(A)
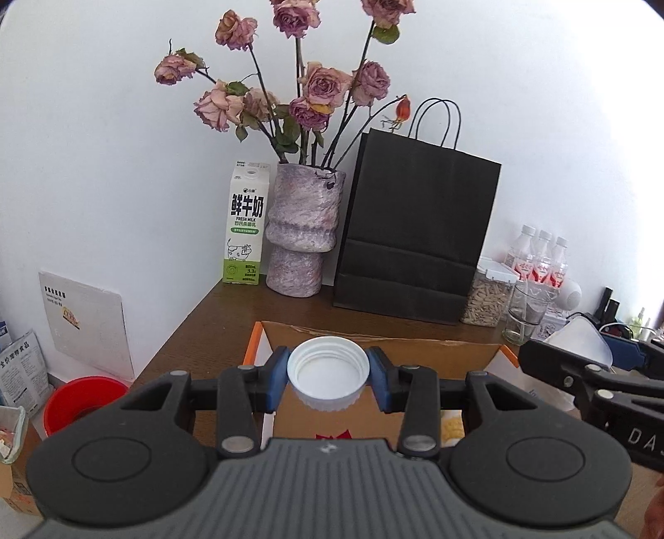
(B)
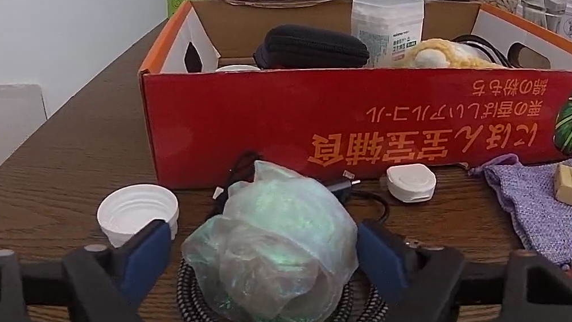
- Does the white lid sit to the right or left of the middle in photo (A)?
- Right
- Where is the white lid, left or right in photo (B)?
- Left
